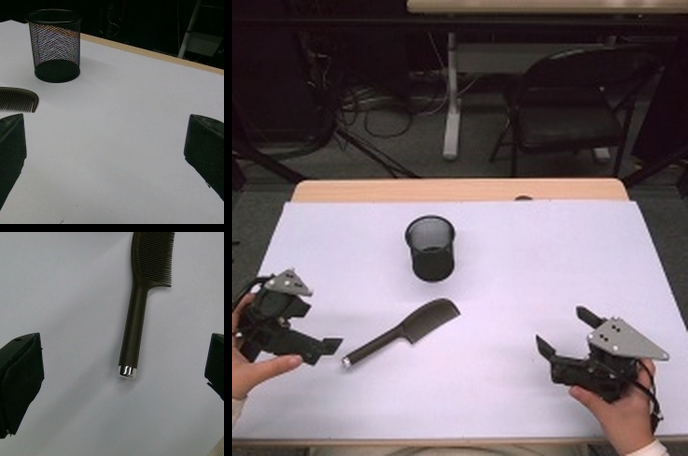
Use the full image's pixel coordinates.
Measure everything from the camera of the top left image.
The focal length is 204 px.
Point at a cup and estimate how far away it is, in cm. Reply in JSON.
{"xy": [56, 45], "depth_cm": 30.5}
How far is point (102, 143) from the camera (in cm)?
23.9
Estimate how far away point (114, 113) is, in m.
0.284
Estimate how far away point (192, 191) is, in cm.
19.4
